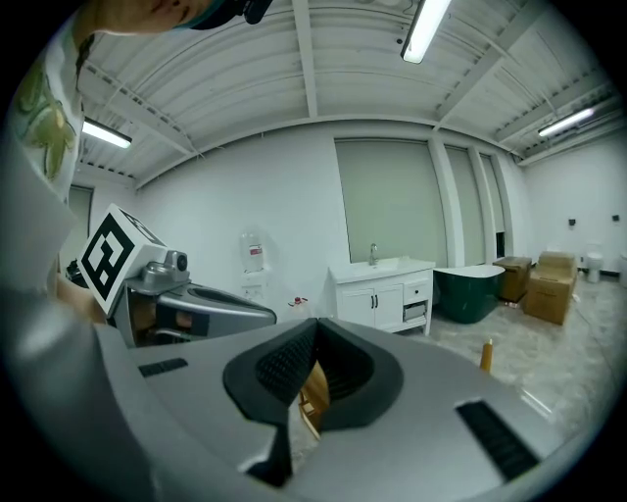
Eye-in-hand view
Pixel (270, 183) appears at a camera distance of 1.73m.
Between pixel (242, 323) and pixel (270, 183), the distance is 1.92m.
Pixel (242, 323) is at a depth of 0.10m.
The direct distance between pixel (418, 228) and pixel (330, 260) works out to 1.29m.
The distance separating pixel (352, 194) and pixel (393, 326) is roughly 1.56m.
